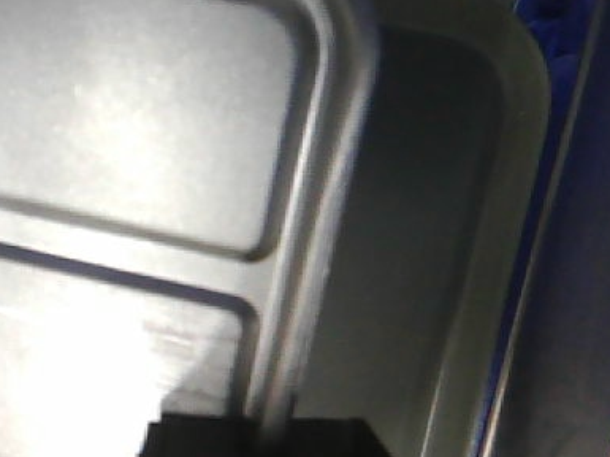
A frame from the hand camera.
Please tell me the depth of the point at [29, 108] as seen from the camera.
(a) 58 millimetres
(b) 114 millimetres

b

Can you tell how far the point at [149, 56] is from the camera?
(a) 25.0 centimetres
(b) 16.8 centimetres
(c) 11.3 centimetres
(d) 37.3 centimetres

c

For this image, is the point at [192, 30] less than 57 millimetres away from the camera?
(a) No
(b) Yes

a

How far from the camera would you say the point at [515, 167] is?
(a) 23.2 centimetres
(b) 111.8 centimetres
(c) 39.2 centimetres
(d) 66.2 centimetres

a

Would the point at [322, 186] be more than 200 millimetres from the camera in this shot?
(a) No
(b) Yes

a

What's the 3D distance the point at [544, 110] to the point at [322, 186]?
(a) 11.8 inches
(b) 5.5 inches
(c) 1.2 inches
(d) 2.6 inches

b

